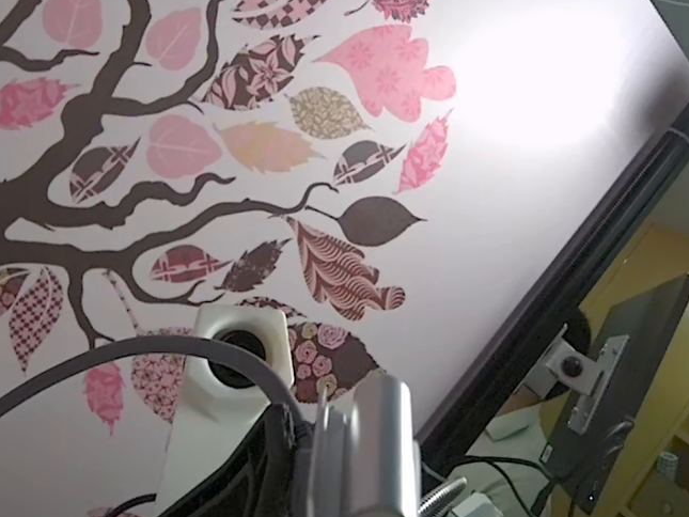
**Is pixel (329,331) less than 100 cm from the camera?
a) No
b) Yes**
b

**For the log: distance between pixel (542,17) and pixel (589,61)?
a) 3.4 cm
b) 2.2 cm
c) 7.9 cm
d) 5.2 cm**
c

**Next: pixel (589,61) or pixel (231,104), which is closer to the camera?
a) pixel (589,61)
b) pixel (231,104)**
b

